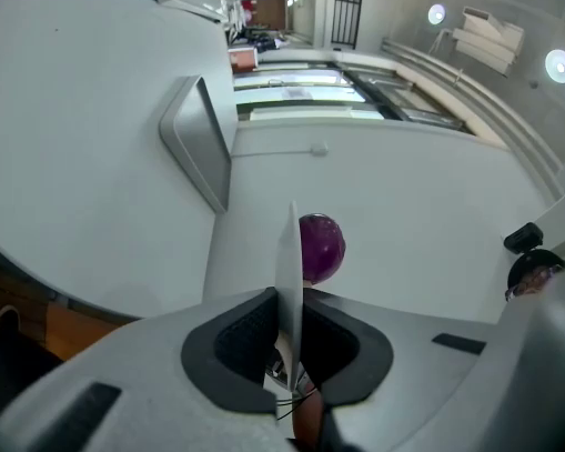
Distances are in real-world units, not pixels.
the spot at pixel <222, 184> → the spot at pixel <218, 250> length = 27.7 cm
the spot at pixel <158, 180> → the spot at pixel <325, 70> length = 415.9 cm
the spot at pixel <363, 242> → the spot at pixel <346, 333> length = 72.2 cm
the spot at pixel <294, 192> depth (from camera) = 82.3 cm
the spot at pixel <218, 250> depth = 68.4 cm
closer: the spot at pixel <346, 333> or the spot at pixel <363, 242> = the spot at pixel <346, 333>
